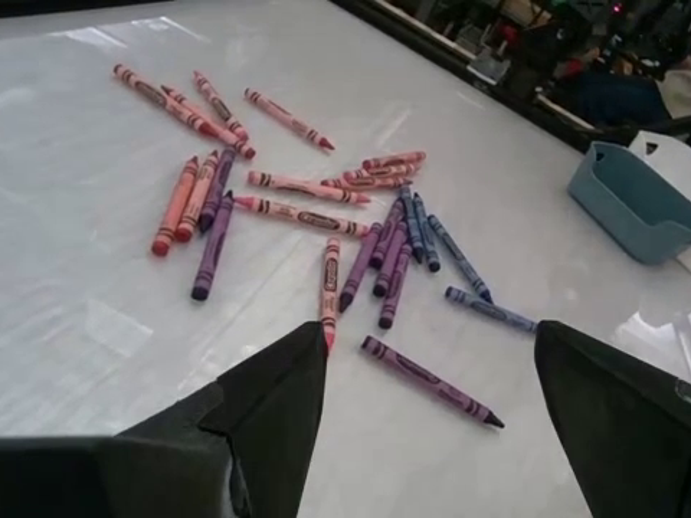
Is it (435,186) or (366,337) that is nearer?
(366,337)

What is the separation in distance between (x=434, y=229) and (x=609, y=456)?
0.28 meters

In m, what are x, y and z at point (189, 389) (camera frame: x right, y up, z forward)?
(-0.062, -0.052, 0.192)

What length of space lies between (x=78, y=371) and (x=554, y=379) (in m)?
0.17

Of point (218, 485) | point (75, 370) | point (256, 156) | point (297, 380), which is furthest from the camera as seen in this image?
point (256, 156)

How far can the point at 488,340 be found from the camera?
28.5 cm

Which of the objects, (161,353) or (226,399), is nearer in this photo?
(226,399)

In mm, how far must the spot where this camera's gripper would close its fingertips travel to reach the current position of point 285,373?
41

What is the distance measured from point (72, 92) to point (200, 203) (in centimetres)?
11.9

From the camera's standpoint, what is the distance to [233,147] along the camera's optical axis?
0.31 m

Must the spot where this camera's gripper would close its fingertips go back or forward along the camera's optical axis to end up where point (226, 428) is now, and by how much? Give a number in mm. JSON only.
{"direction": "back", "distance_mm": 46}

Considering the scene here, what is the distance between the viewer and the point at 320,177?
1.106ft

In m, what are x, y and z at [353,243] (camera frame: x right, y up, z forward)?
(0.006, 0.010, 0.299)

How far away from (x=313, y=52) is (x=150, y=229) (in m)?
0.33

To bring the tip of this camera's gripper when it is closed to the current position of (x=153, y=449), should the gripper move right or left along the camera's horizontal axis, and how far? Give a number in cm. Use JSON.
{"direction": "left", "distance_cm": 3.8}

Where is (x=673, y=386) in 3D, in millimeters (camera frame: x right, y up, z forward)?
(51, -20, 67)

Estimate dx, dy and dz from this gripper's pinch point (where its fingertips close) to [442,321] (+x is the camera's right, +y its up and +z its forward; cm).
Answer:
(4.0, -1.9, 17.3)

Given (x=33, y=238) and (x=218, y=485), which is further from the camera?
(x=33, y=238)

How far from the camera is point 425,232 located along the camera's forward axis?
0.33 meters

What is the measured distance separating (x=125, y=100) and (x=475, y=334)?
0.27m

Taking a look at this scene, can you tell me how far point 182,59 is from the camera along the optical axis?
376 mm

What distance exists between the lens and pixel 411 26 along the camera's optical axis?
2.029ft

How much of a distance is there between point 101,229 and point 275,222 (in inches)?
3.62

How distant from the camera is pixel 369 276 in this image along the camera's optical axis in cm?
28.4

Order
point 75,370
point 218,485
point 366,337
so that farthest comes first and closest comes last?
point 366,337, point 75,370, point 218,485

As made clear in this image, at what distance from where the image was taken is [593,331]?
342 mm

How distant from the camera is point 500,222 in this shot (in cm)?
40.5
